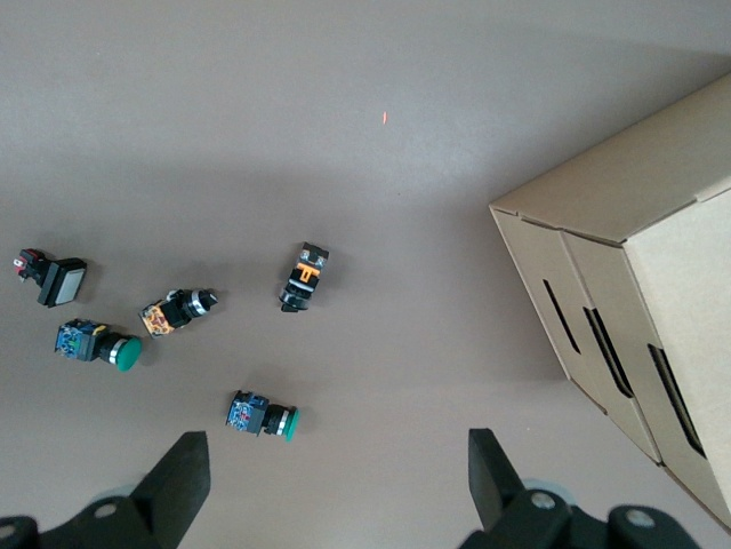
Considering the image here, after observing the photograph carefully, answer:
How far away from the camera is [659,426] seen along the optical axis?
33.3 cm

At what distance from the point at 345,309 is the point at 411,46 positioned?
0.936 feet

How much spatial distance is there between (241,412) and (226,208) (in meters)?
0.229

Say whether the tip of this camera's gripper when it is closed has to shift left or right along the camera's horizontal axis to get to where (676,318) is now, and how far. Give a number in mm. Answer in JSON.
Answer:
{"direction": "right", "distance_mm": 190}

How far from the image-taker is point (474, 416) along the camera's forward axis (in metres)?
0.548

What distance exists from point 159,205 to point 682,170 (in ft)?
1.526

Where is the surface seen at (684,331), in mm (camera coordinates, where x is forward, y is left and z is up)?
(256, -185, -32)

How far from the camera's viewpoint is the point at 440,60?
0.447 metres

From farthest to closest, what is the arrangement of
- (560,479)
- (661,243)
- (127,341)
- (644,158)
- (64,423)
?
(560,479), (64,423), (127,341), (644,158), (661,243)

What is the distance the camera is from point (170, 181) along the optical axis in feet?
1.522

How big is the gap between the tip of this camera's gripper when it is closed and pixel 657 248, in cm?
20.4

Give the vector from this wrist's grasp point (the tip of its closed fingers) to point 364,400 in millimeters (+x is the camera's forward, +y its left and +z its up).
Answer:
(371, -7, -91)

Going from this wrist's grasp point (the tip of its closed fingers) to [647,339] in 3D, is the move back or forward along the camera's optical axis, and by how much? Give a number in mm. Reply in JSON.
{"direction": "forward", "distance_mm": 112}

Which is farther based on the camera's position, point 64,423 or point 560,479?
point 560,479

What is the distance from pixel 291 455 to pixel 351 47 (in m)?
0.472

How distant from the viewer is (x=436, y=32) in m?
0.441

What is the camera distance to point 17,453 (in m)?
0.531

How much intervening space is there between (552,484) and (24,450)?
0.663 m

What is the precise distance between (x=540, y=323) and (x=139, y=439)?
50.4 cm

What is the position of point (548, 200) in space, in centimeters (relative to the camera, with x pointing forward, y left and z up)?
(38.5, -15.8, 6.6)

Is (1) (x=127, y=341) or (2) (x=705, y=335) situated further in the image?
(1) (x=127, y=341)

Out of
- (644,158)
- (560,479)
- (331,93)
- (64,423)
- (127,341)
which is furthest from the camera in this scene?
(560,479)

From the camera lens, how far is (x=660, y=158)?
0.328m

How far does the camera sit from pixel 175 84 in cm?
44.1

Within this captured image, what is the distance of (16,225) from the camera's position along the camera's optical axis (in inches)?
18.39

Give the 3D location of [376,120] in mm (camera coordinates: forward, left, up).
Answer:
(459, -8, 162)

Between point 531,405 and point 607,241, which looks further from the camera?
point 531,405
